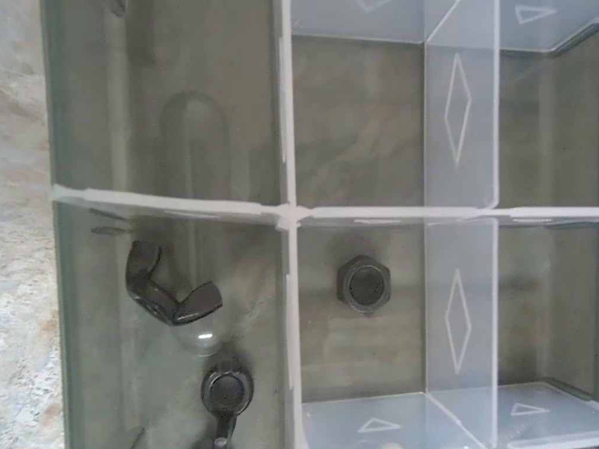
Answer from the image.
Q: Give me the range from the camera to the translucent smoky-grey plastic organizer box at (340,79). Use inches.
A: 6.6in
Q: The black nut at (364,277): how wide, in inches?
A: 1.0in
Q: What depth does the camera see the black nut at (364,277) at, in inches?
A: 6.7in
